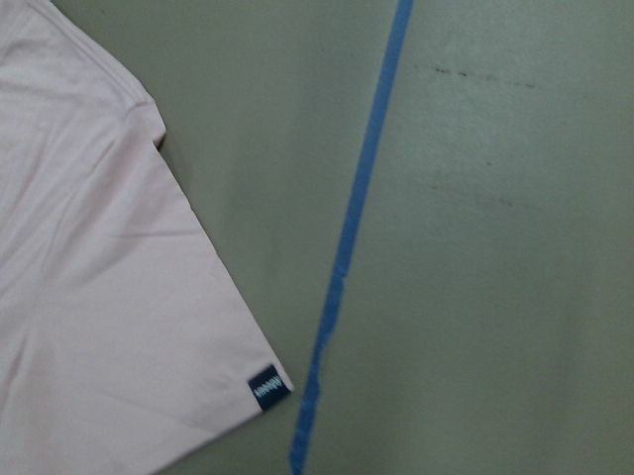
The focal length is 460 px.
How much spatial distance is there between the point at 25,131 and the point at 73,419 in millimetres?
203

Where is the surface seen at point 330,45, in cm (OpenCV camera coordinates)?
(0.8, -13.2, 31.7)

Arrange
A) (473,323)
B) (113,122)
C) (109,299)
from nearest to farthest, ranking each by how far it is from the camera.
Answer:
1. (473,323)
2. (109,299)
3. (113,122)

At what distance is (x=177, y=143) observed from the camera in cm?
31.6

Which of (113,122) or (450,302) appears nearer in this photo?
(450,302)

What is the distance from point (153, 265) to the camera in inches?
11.90

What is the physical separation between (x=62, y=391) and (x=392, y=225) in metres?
0.237

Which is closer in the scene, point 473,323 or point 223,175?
point 473,323

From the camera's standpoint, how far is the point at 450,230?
0.941 feet

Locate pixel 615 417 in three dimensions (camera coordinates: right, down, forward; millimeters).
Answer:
(169, 103, 259)

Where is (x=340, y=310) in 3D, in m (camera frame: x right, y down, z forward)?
(0.014, 0.046, 0.285)

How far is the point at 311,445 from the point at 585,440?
15.7cm

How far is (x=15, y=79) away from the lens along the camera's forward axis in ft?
1.103

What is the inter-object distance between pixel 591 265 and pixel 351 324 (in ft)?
0.488

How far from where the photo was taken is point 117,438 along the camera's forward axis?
285mm

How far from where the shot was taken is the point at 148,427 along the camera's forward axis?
28.5 centimetres

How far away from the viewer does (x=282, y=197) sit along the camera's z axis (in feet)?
0.991

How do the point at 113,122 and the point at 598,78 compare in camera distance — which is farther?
the point at 113,122

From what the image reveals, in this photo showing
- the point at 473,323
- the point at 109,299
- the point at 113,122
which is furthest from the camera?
the point at 113,122

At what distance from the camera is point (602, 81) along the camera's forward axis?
29.4cm

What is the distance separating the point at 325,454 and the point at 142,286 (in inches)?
6.16

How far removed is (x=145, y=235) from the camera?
306mm

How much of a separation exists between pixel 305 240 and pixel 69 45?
230 mm
